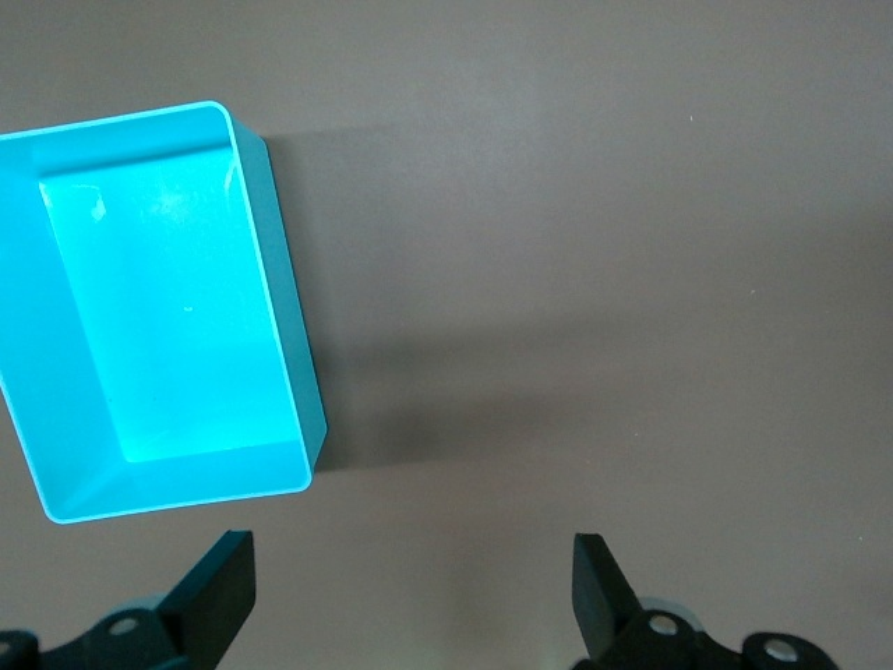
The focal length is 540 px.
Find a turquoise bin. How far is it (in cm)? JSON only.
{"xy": [159, 380], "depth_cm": 54.8}
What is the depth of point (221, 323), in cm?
53.4
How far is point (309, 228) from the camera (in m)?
0.515
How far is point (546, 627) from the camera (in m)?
0.615
